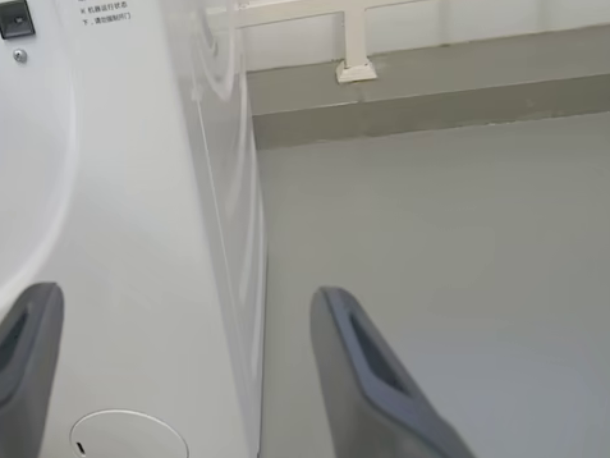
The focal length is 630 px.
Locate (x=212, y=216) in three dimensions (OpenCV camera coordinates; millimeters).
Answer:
(-64, -8, 438)

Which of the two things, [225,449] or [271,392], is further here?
[271,392]

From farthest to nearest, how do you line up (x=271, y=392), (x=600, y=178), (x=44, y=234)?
(x=600, y=178) → (x=271, y=392) → (x=44, y=234)

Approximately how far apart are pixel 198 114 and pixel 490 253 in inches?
22.40

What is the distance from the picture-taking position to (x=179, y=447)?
0.535 meters

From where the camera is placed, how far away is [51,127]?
1.252 feet

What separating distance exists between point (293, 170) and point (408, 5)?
0.388 m

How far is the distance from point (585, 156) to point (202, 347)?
32.09 inches

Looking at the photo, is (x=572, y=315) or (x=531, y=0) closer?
(x=572, y=315)

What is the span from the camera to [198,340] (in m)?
0.465

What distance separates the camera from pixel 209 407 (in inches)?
19.92

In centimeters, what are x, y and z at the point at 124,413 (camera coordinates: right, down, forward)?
(-14.8, 15.5, 51.2)

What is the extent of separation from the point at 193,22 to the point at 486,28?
0.944m

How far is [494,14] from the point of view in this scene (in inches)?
47.98

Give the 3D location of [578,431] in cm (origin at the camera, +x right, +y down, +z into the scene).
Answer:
(24.3, 18.4, 64.1)

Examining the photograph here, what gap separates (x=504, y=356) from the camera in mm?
725

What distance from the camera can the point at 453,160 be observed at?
1085mm

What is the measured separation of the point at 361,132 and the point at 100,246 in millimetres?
782

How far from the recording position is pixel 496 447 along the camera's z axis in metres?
0.629

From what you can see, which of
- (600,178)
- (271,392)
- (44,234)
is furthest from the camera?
(600,178)

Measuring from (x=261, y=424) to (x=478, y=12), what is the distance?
891 millimetres

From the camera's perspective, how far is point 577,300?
2.600ft
